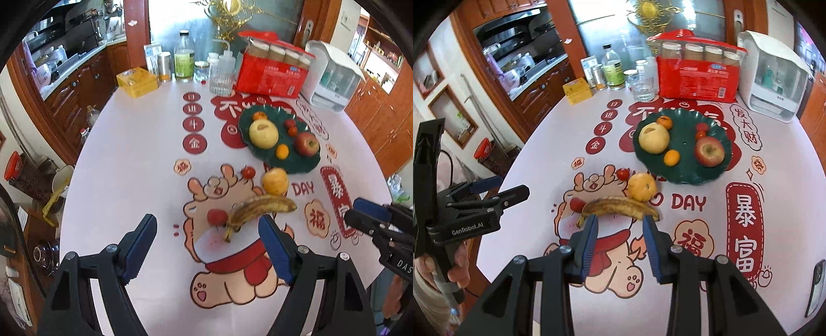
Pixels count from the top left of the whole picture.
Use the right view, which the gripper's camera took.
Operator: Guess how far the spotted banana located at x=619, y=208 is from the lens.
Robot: around 275mm
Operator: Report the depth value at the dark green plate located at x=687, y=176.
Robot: around 303mm
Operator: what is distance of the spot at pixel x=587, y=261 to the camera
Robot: around 77mm
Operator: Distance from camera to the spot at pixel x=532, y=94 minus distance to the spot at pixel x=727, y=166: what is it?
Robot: around 912mm
